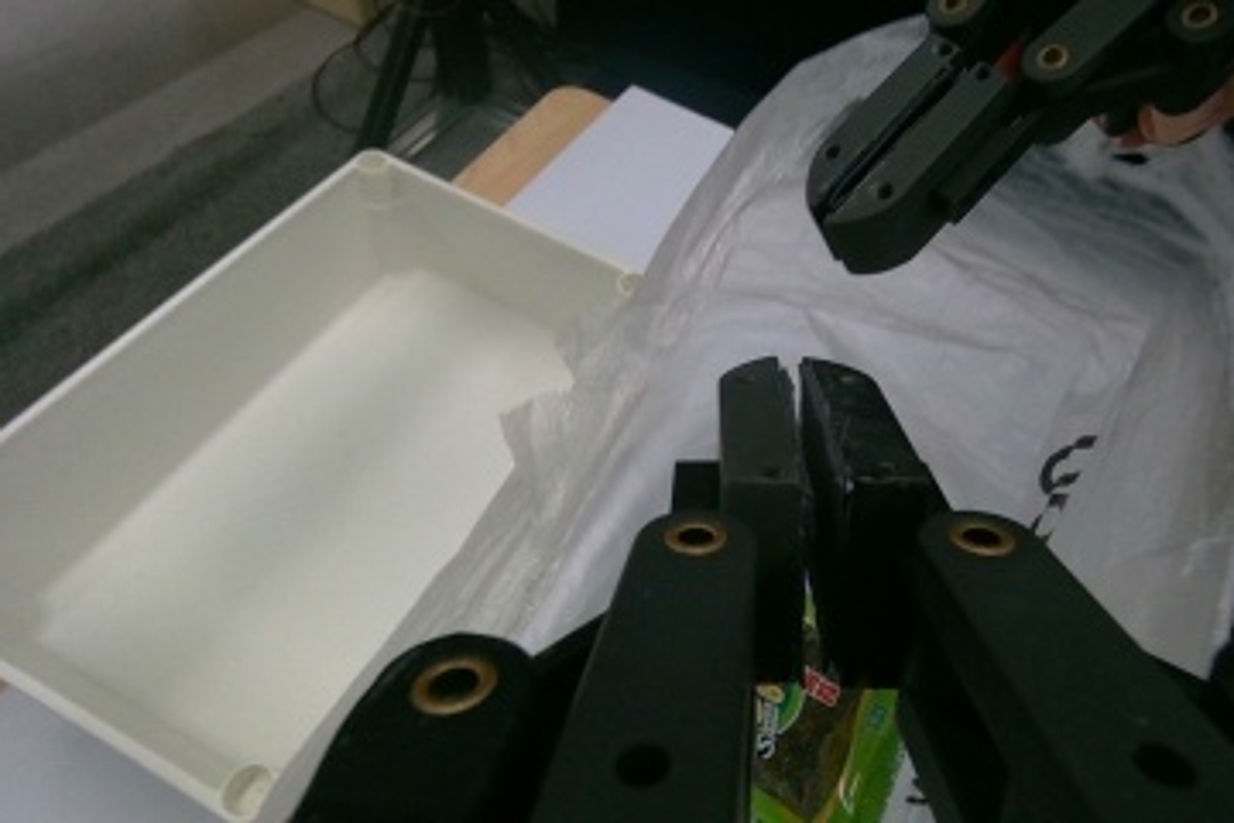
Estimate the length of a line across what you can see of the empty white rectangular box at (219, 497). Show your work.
Actual size ≈ 30.0 cm
Opposite edges: (58, 712), (453, 189)
Size in pixels = √((453 - 58)² + (712 - 189)²) = 655 px
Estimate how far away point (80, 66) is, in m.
1.493
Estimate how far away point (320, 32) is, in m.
1.758
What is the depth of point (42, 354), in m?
1.200
